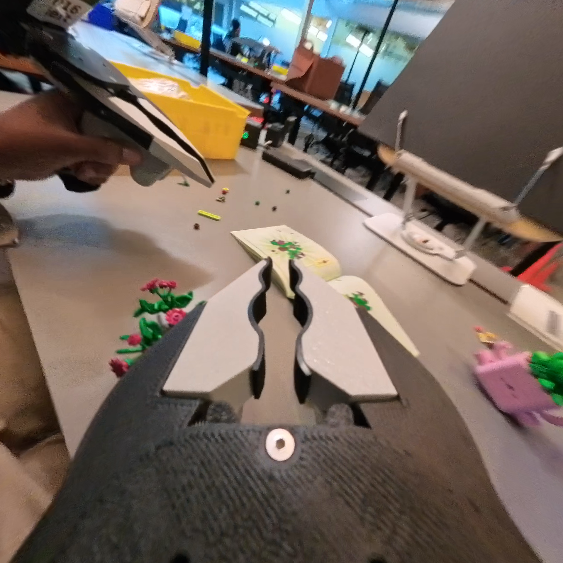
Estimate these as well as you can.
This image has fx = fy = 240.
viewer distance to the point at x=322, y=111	74.5 inches
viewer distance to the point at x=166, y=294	7.7 inches
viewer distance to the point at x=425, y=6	172.0 inches
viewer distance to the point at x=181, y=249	11.3 inches
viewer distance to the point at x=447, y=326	13.0 inches
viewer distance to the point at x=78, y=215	10.9 inches
